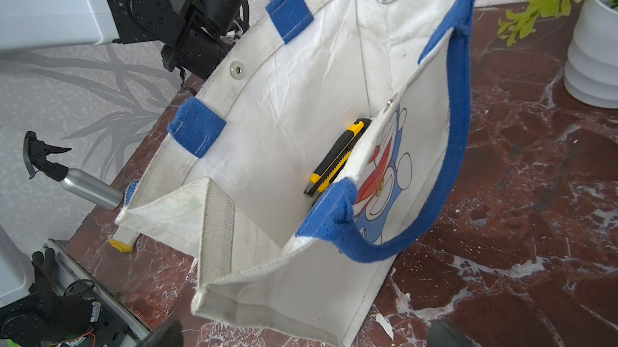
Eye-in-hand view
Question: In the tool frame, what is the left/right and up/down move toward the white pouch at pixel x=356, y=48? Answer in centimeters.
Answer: You'd move 6.4 cm right and 9.5 cm up.

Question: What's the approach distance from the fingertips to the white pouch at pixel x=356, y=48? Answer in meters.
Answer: 0.286 m forward.

